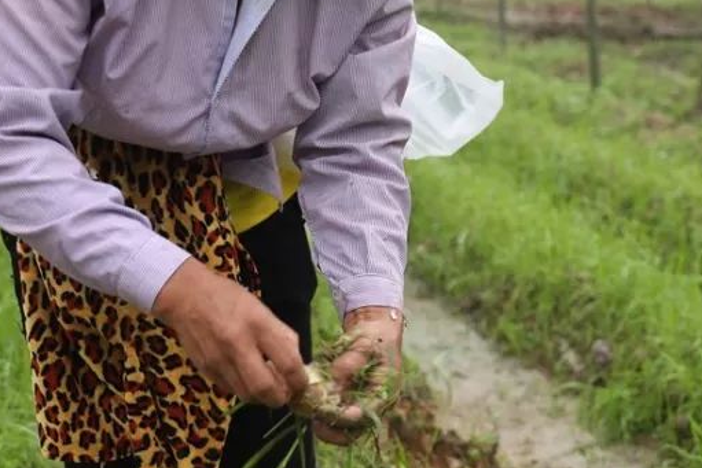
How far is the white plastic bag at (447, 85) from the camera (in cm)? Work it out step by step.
Edges: (418, 24), (418, 161)
Actual size ~ 29.3 cm
Size in pixels = 161 - 24 = 137 px
Focal length ~ 1050 px
Distance from the camera = focal length * actual size / size in pixels = 1050 * 29.3 / 137 = 224.6 cm
